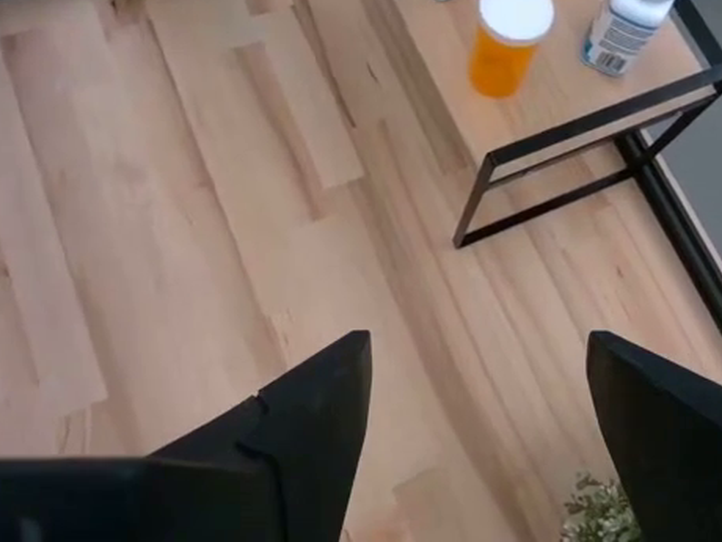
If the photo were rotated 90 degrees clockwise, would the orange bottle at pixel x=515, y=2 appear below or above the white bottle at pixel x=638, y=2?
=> Above.
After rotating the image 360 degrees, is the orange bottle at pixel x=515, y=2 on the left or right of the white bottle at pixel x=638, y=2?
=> Left.
